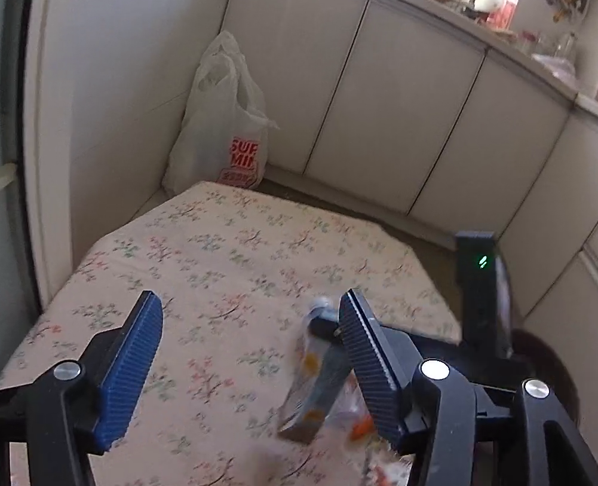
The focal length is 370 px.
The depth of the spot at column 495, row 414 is eight centimetres.
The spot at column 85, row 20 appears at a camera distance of thirty-eight centimetres.
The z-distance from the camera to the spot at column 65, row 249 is thirty-eight centimetres.
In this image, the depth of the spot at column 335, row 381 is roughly twenty-nine centimetres.
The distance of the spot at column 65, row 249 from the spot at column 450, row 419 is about forty-four centimetres.
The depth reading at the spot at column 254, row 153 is one hundred three centimetres.
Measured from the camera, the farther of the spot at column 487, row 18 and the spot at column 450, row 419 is the spot at column 487, row 18.
